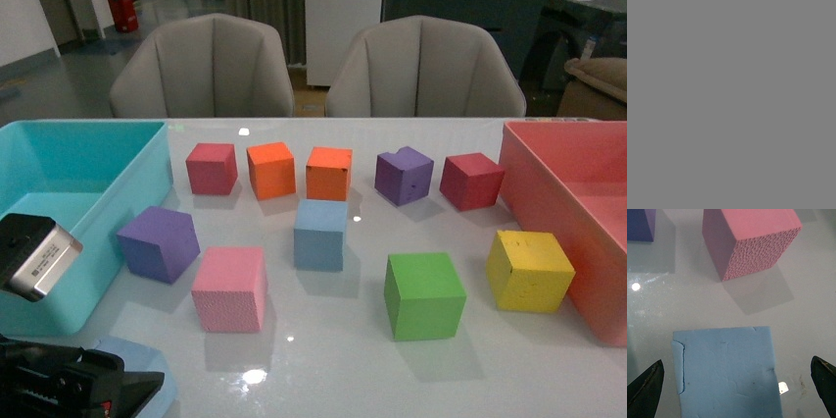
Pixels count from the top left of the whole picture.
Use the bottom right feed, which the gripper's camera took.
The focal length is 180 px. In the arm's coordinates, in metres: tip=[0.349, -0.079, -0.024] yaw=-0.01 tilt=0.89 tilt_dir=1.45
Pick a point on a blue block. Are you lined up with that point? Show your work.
Blue block: at (727, 377)
Where the gripper would land if it went straight down: (731, 358)
Offset right in the picture ~ -0.003 m
Offset up in the picture ~ -0.010 m
Picture right, in the arm's axes = (cos(yaw), sin(yaw)) = (cos(-0.01), sin(-0.01)) = (1.000, -0.010)
Picture up, in the arm's axes = (-sin(yaw), cos(yaw)) = (0.010, 1.000)
Move = offset right * picture right + offset up * picture up = -0.003 * (1.000, -0.010) + (-0.010) * (0.010, 1.000) = (-0.003, -0.010) m
Target = tip + move = (0.349, -0.079) + (-0.003, -0.010) = (0.346, -0.089) m
Length of the move = sqrt((-0.003)**2 + (-0.010)**2) = 0.010 m
Lined up (within 0.02 m)? 0.010 < 0.02, so yes
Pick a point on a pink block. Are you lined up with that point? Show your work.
Pink block: at (759, 252)
Where the gripper would land if it went straight down: (731, 358)
Offset right in the picture ~ 0.029 m
Offset up in the picture ~ 0.092 m
Picture right, in the arm's axes = (cos(yaw), sin(yaw)) = (cos(-0.01), sin(-0.01)) = (1.000, -0.010)
Picture up, in the arm's axes = (-sin(yaw), cos(yaw)) = (0.010, 1.000)
Move = offset right * picture right + offset up * picture up = 0.029 * (1.000, -0.010) + 0.092 * (0.010, 1.000) = (0.030, 0.092) m
Target = tip + move = (0.349, -0.079) + (0.030, 0.092) = (0.379, 0.013) m
Length of the move = sqrt(0.030**2 + 0.092**2) = 0.097 m
Lined up (within 0.02 m)? 0.097 >= 0.02, so no
